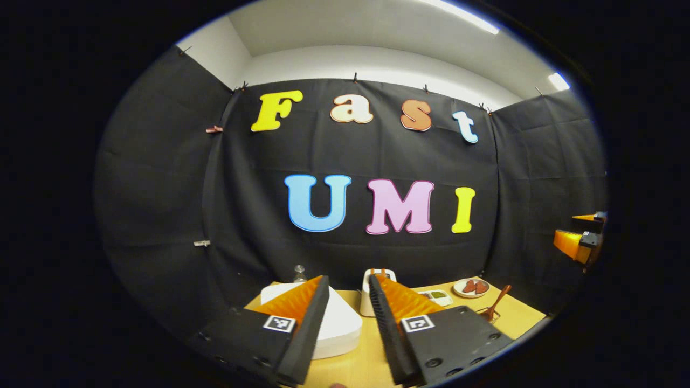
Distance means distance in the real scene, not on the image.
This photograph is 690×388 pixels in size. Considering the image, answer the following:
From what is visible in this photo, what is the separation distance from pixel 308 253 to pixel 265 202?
0.36 m

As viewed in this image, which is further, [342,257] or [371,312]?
[342,257]

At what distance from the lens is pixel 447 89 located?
93.1cm

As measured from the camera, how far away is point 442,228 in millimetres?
809

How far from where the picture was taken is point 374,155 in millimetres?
848

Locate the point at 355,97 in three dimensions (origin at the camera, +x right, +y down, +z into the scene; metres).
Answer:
(0.056, -0.668, 0.861)

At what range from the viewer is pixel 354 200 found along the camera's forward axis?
0.83 m

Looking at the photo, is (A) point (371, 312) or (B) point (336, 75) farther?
(B) point (336, 75)

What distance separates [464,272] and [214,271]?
5.037ft

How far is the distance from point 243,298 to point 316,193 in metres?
0.88

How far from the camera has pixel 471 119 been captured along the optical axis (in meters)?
0.82

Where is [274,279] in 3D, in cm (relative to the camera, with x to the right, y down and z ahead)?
(-38.8, 51.3, 78.1)

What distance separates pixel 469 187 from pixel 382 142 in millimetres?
588

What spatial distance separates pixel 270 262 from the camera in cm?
77.9

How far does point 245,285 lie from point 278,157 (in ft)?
2.80

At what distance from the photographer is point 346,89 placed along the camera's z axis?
865 millimetres

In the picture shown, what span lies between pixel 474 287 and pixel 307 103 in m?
1.43

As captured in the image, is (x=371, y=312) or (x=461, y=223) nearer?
(x=371, y=312)

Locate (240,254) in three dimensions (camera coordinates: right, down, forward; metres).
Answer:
(-0.581, 0.360, 0.770)

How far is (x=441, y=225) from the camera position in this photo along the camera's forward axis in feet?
2.65

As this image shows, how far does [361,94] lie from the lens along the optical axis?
2.849 ft
